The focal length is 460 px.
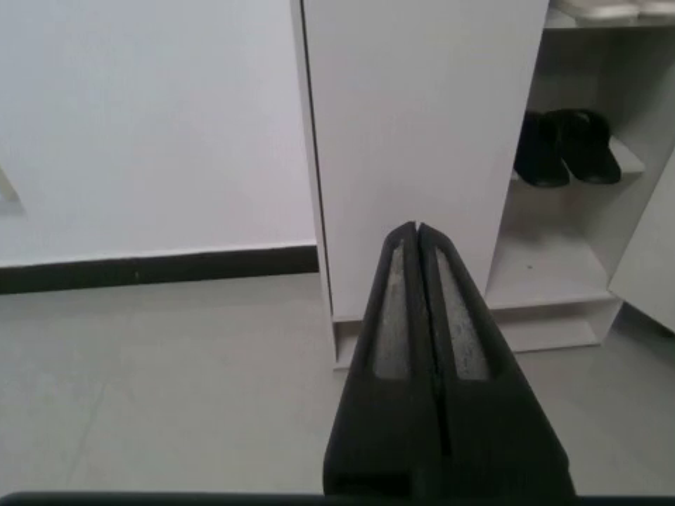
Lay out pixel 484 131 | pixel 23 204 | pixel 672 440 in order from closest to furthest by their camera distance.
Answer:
pixel 484 131, pixel 672 440, pixel 23 204

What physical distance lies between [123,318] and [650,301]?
0.871m

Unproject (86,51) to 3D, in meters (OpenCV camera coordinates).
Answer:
(-0.337, -0.273, 0.655)

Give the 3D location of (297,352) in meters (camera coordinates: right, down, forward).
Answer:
(-0.066, 0.167, 0.786)

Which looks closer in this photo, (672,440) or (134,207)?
(672,440)

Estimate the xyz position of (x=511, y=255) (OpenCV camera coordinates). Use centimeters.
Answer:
(29.1, 0.3, 75.0)

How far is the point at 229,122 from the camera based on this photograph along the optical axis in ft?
2.380

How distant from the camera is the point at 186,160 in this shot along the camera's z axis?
76.5 cm

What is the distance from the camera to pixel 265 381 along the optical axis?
0.747 metres

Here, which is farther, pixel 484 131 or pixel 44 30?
pixel 44 30

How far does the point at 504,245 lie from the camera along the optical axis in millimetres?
766

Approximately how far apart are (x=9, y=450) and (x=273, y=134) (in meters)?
0.601

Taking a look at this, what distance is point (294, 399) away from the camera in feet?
2.361

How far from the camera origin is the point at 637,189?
2.000 ft

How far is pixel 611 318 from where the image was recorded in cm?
69.9

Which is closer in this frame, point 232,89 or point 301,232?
point 232,89

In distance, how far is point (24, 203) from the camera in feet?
2.637

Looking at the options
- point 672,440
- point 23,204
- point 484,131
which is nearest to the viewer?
point 484,131

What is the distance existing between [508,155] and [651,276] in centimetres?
30.1

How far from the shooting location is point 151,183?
0.789m

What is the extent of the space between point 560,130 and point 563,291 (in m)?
0.244

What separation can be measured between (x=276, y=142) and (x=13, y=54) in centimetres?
35.8

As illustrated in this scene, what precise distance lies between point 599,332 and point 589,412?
0.138 meters
